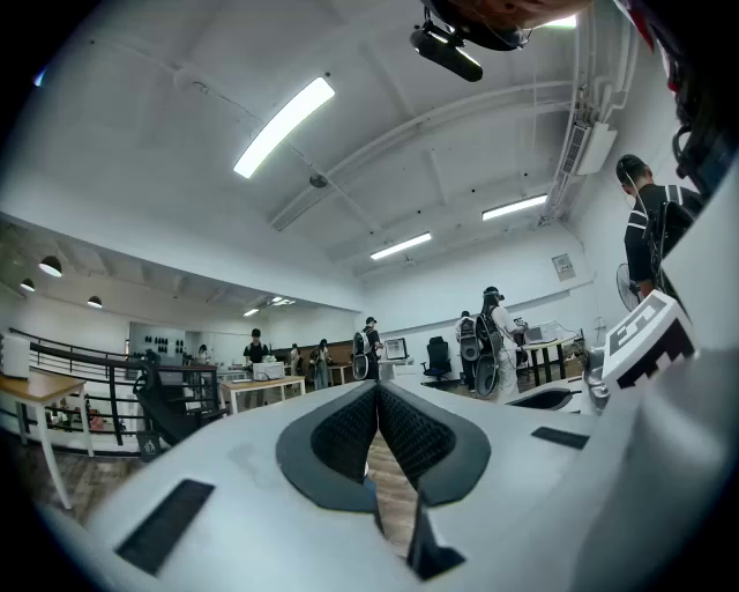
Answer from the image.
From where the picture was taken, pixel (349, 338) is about 497.3 cm away.
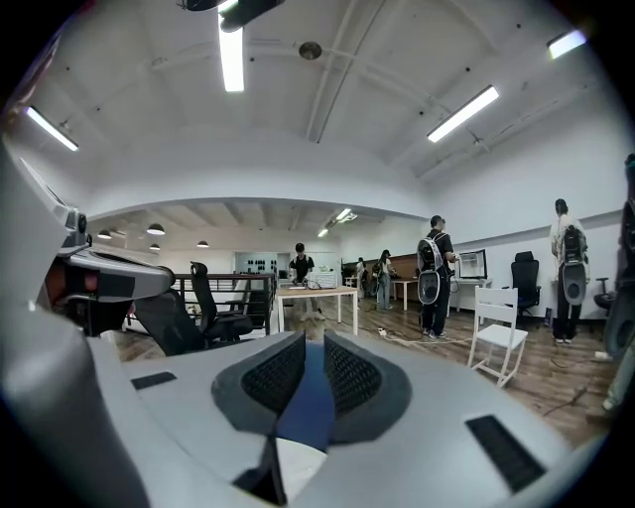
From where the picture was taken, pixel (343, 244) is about 555.6 cm away.
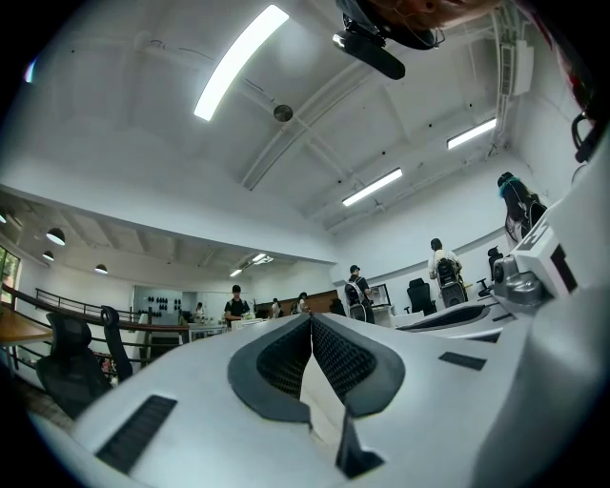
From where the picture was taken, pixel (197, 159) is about 185.4 cm away.
